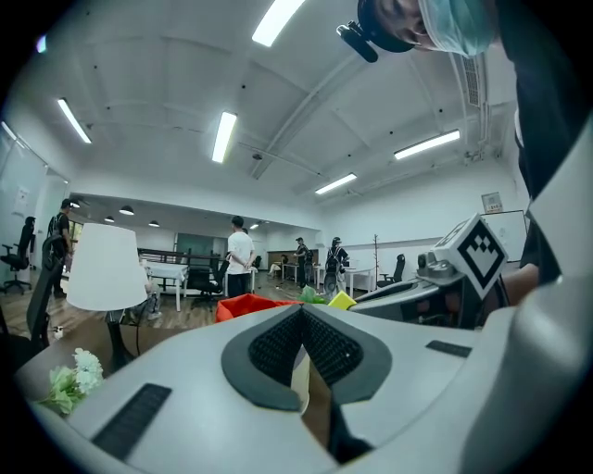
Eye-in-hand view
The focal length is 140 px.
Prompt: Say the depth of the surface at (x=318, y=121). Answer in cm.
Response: 221.9 cm

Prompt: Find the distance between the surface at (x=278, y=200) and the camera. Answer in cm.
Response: 437.1 cm

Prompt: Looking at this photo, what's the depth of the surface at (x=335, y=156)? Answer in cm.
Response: 319.9 cm

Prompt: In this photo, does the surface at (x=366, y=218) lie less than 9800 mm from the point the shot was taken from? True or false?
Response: true

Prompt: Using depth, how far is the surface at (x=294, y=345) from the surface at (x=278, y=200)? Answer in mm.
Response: 4494 mm

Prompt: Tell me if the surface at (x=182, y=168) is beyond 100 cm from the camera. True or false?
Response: true

